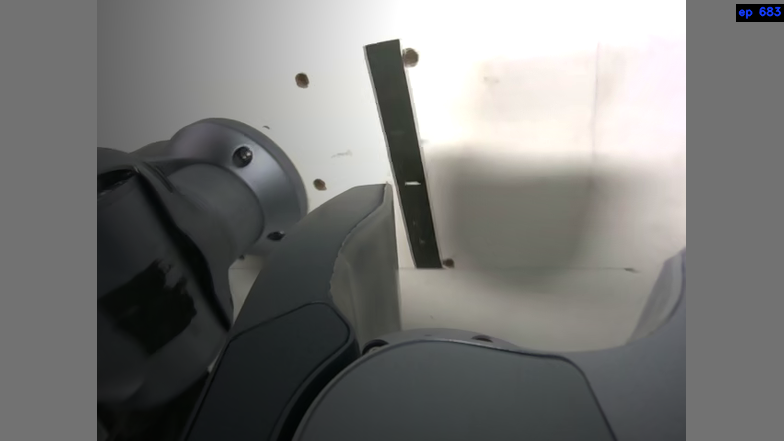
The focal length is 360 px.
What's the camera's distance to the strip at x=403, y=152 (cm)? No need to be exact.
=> 21 centimeters.
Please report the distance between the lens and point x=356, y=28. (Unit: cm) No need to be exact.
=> 18 centimeters.
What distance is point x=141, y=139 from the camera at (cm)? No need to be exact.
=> 26 centimeters.
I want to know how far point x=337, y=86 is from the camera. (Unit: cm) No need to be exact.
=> 20 centimeters.
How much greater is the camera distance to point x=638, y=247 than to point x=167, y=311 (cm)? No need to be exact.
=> 4 centimeters.
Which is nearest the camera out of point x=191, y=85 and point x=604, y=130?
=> Point x=604, y=130.
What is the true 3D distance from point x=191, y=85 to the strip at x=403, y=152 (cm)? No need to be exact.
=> 14 centimeters.
